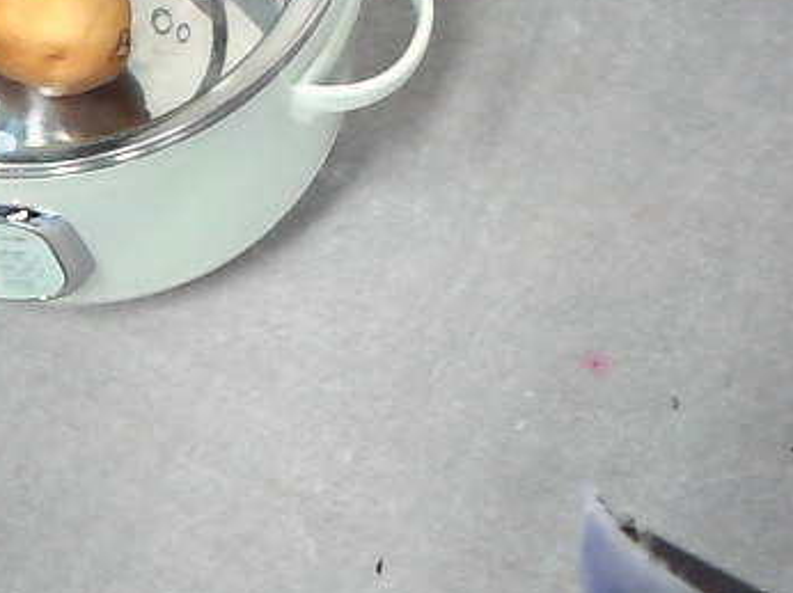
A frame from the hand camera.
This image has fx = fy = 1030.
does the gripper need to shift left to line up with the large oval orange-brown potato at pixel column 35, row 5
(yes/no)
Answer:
yes
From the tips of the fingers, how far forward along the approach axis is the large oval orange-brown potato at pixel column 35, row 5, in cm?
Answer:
30.6 centimetres
